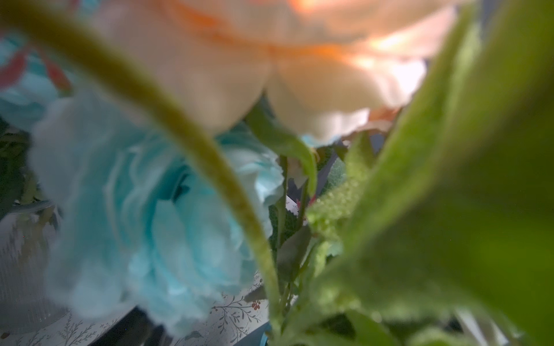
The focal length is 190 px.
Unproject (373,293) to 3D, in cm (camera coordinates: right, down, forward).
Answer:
(2.4, 2.8, 4.9)

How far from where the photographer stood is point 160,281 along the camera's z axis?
0.06 m

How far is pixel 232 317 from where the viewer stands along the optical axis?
35.2 cm

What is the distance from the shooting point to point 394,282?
1.81 inches

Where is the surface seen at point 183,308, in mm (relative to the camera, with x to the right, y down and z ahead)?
(-27, 36, 55)

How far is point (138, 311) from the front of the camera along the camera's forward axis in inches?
2.83

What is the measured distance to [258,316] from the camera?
0.38m

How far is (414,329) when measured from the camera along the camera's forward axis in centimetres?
6.7

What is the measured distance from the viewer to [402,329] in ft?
0.24

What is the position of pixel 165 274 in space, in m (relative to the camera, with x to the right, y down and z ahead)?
(-0.031, 0.026, 0.053)

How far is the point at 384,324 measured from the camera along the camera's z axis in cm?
7.6

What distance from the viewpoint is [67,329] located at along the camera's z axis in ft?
0.83
